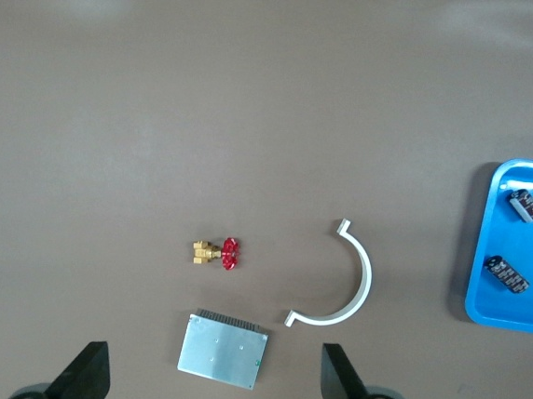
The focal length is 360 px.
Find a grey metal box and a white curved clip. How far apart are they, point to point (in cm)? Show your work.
Grey metal box: at (223, 348), depth ~ 58.4 cm
White curved clip: at (353, 306), depth ~ 58.2 cm
Difference in the image plane ~ 22.2 cm
Depth difference = 58.4 - 58.2 = 0.2 cm
Distance = sqrt(difference in the image plane**2 + depth difference**2) = sqrt(22.2**2 + 0.2**2) = 22.2 cm
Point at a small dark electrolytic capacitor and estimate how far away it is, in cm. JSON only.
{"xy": [519, 195], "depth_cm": 54.9}
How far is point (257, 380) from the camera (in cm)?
62.5
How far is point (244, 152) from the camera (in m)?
0.591
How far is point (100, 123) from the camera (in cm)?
60.0
